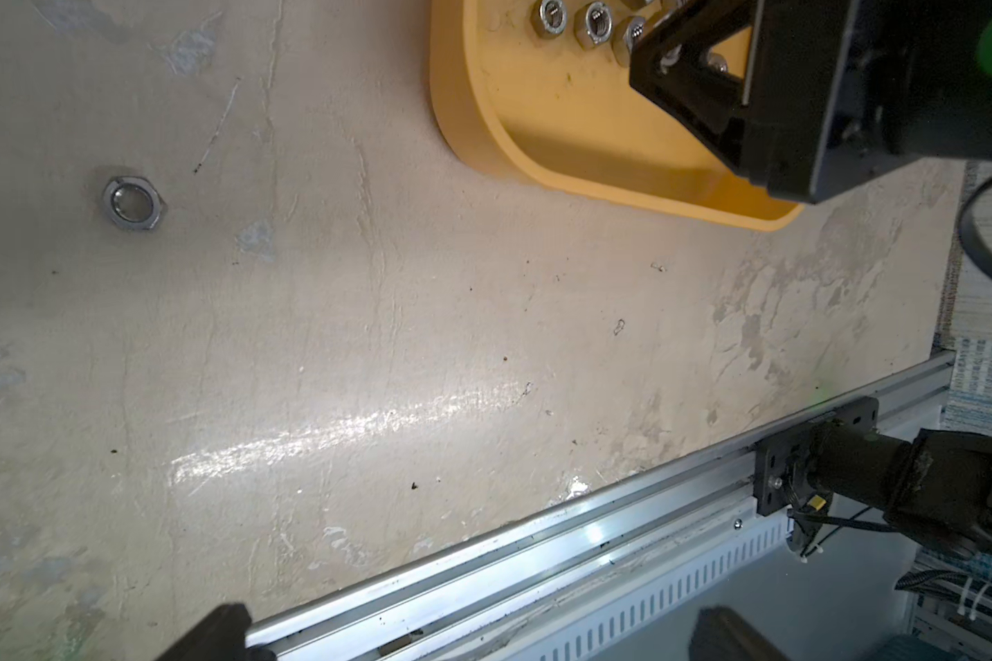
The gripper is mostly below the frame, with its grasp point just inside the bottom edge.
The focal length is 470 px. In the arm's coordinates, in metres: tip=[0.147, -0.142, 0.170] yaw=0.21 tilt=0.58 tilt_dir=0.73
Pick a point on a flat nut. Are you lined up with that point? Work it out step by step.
Flat nut: at (132, 203)
Going straight down, the gripper lands at: (321, 418)
Error right in the image ~ -0.064 m
Error up in the image ~ 0.092 m
Image right, in the arm's axes = (cos(yaw), sin(yaw)) = (cos(0.21), sin(0.21)) = (0.978, 0.208)
Image up, in the arm's axes = (-sin(yaw), cos(yaw)) = (-0.208, 0.978)
Move = error right * image right + error up * image up = -0.064 * (0.978, 0.208) + 0.092 * (-0.208, 0.978) = (-0.082, 0.077) m
Target = tip + move = (0.147, -0.142) + (-0.082, 0.077) = (0.065, -0.065) m
Length of the move = sqrt((-0.082)**2 + 0.077**2) = 0.112 m
Lined up (within 0.02 m)? 0.112 >= 0.02, so no
